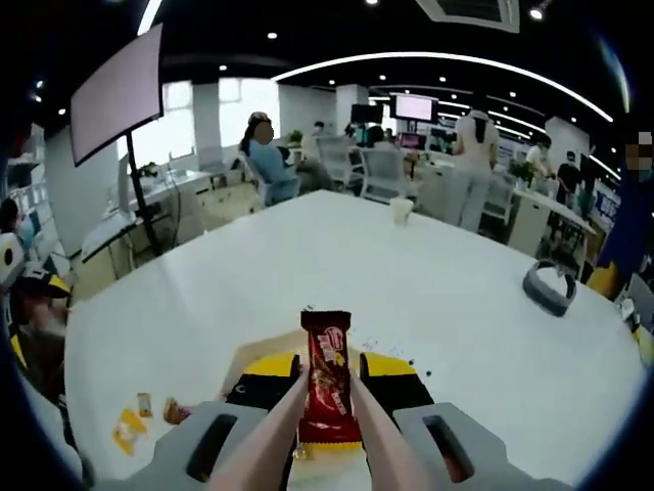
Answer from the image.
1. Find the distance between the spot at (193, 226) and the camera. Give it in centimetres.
207.6 centimetres
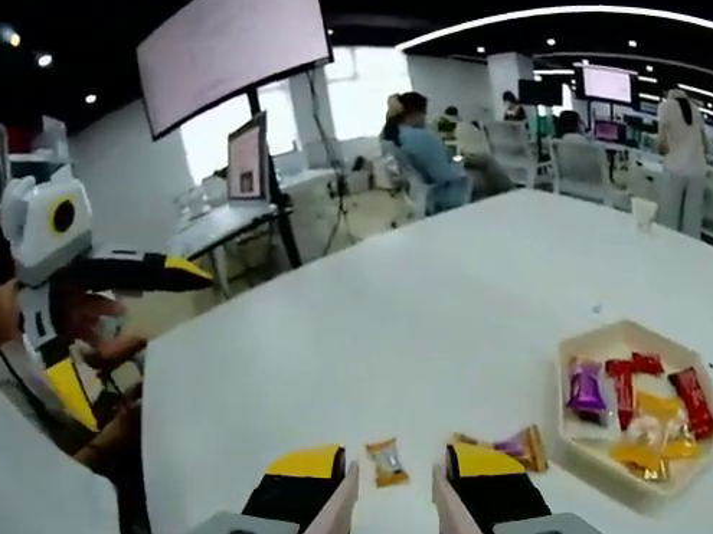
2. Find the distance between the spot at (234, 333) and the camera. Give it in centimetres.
45.3 centimetres
